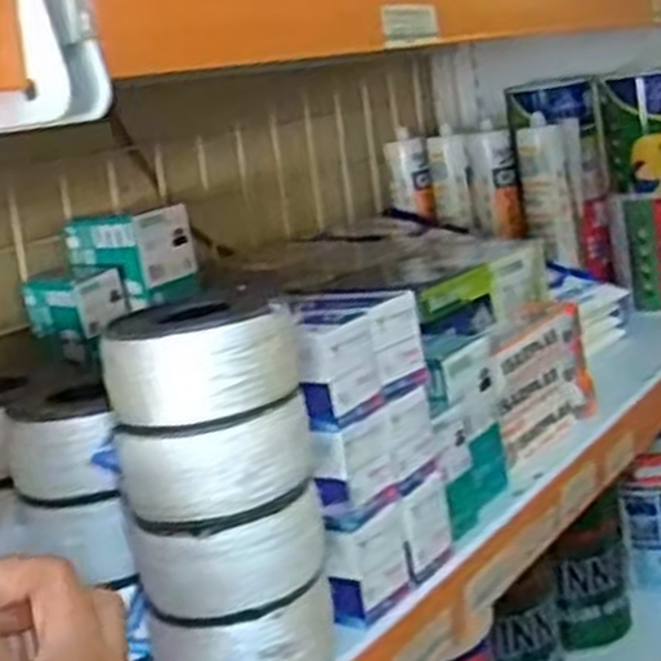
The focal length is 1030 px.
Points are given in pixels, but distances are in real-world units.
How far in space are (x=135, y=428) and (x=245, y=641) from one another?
10.7 centimetres

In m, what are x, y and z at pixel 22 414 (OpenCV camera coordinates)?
(-0.155, 0.041, 0.547)

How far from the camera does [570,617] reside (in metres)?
0.910

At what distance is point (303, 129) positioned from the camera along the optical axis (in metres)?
1.089

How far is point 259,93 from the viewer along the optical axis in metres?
1.031

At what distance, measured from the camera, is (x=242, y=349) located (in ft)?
1.508

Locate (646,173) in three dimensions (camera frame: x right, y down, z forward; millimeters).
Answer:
(340, -168, 1083)

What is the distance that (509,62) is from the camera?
1.292 m

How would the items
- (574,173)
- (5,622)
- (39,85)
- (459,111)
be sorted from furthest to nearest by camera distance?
(459,111) > (574,173) > (5,622) > (39,85)

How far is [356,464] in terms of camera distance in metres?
0.538

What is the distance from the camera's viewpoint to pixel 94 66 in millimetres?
363

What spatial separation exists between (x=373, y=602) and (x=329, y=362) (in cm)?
12.8

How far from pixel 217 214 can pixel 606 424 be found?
1.376ft

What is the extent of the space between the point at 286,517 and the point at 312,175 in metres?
0.663

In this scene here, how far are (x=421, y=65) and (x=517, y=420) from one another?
705 millimetres

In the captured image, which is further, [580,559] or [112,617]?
[580,559]

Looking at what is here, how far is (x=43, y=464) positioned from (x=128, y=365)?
9.9 cm

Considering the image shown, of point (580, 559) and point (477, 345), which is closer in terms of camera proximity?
point (477, 345)

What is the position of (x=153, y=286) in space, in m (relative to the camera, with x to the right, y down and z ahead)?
(-0.133, -0.034, 0.796)

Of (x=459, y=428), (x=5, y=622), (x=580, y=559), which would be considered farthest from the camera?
(x=580, y=559)

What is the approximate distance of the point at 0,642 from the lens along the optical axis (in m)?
0.396

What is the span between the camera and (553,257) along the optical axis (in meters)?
1.083

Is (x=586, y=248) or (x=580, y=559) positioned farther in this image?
(x=586, y=248)
